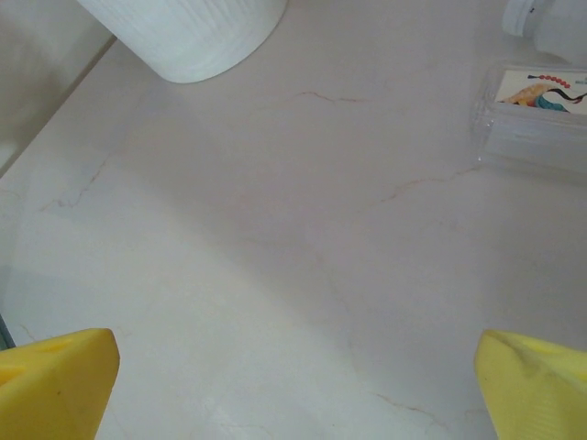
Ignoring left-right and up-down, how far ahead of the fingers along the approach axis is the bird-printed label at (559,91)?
16.0 centimetres
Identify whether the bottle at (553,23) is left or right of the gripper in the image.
right
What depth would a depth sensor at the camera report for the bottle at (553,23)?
25.1 centimetres
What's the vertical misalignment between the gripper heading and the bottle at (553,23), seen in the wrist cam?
8.3 centimetres up
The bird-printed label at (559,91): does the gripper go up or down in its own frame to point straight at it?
up
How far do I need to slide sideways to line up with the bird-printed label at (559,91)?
15.9 centimetres right
